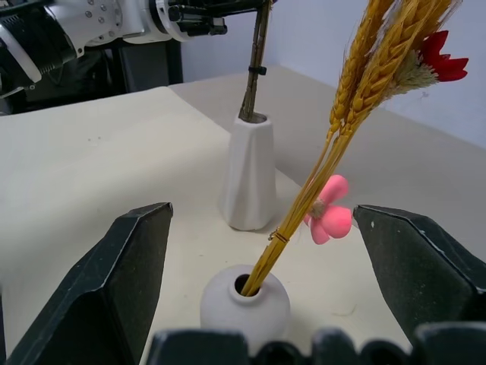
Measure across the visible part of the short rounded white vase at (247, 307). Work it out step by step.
True span ~ 6.7 cm
Opposite edges: (206, 285), (286, 327)
Apparent span = sqrt((286 - 206)**2 + (327 - 285)**2) = 90 px
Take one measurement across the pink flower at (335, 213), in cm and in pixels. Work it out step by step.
True span ~ 2.5 cm
Opposite edges: (315, 201), (351, 223)
Apparent span = sqrt((351 - 315)**2 + (223 - 201)**2) = 42 px
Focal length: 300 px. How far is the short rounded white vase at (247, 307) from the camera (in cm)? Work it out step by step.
Distance = focal length * true span / apparent span = 300 * 6.7 / 90 = 22.3 cm
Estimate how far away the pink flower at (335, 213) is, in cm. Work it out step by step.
Distance = focal length * true span / apparent span = 300 * 2.5 / 42 = 17.9 cm
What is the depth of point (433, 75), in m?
0.14
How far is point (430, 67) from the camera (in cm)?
13.6
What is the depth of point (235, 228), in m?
0.38
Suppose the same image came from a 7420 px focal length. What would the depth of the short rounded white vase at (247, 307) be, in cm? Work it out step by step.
Distance = focal length * true span / apparent span = 7420 * 6.7 / 90 = 552.4 cm
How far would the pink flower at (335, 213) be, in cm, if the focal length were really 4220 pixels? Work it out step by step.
Distance = focal length * true span / apparent span = 4220 * 2.5 / 42 = 251.2 cm
